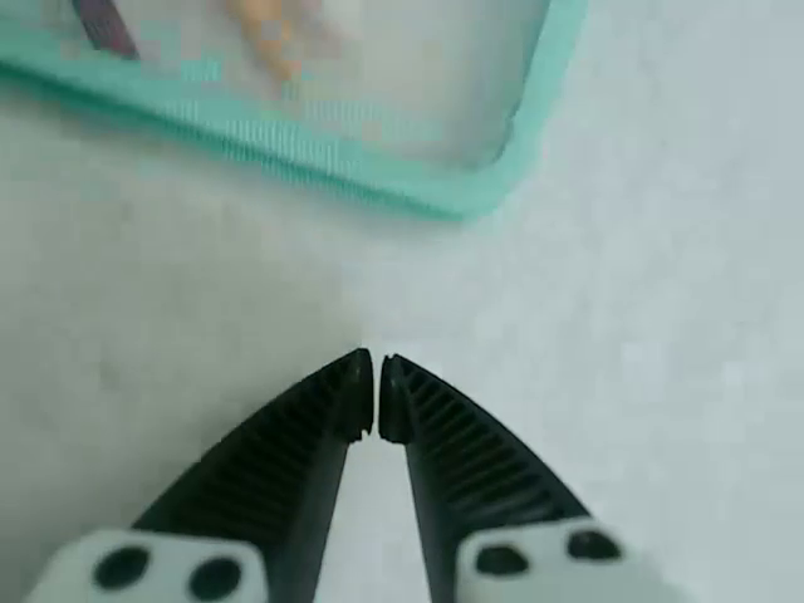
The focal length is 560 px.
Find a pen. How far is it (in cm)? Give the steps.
Location: (101, 24)
Edge pixels: (87, 38), (122, 20)
Span in the image = √((122 - 87)² + (38 - 20)²) = 39 px
Real span ≈ 1.0 cm
Depth = focal length × real span / span in the image = 560 × 1.0 / 39 = 14.4 cm
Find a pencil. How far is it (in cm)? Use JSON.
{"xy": [270, 24], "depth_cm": 16.1}
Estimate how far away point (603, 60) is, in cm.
17.4
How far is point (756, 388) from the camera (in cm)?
17.0
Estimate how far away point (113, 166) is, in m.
0.149
